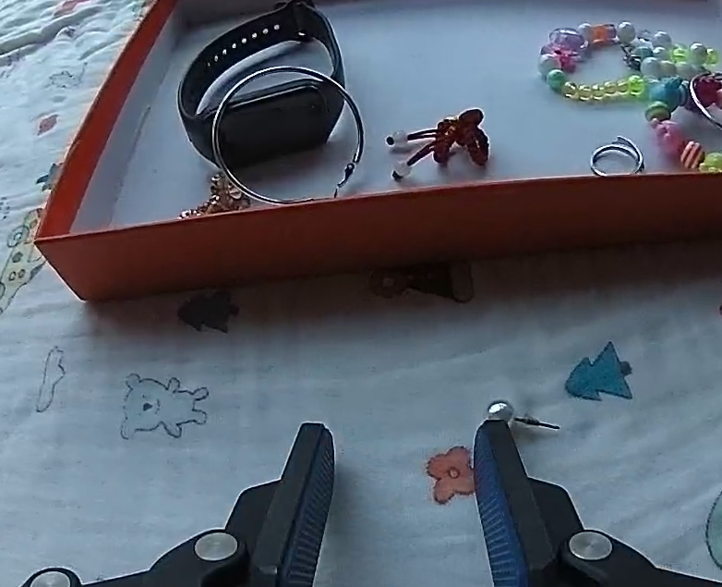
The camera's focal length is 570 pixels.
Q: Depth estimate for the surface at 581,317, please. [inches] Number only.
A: 5.8
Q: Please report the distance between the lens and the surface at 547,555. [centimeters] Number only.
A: 7.4
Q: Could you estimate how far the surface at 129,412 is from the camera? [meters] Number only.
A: 0.147
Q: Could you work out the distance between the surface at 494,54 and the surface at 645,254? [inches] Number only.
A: 4.7
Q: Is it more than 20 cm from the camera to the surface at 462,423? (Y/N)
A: N
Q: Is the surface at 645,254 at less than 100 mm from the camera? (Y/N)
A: N
